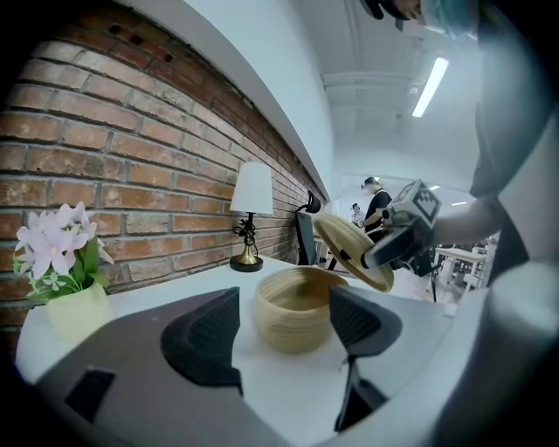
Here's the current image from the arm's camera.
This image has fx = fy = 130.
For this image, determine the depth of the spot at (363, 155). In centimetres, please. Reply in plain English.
It's 253 centimetres away.
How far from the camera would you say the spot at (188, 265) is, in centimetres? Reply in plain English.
Roughly 36 centimetres from the viewpoint.
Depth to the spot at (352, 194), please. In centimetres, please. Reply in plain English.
309 centimetres, roughly.
